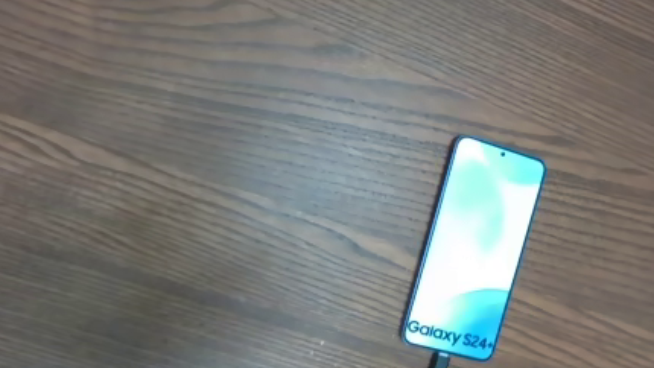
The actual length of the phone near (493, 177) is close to 15.7 cm.
